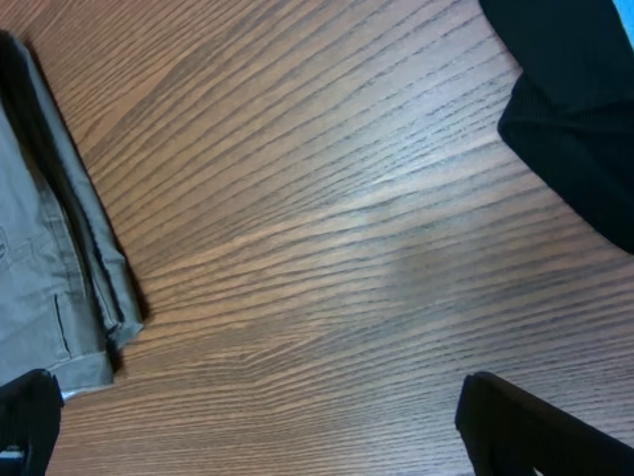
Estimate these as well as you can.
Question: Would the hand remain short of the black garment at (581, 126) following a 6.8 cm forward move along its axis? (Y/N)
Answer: Y

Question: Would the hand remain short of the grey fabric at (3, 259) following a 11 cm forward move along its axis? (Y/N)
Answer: Y

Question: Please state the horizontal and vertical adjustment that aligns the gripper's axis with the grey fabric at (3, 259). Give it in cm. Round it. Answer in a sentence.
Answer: The alignment correction needed for the grey fabric at (3, 259) in the end effector's frame is 21 cm to the left and 9 cm down.

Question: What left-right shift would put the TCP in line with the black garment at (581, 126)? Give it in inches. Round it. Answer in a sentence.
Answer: Compared with the fingertips, the black garment at (581, 126) sits off to the side by 5 in to the right.

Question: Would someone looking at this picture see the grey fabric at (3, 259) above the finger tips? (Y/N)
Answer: Y.

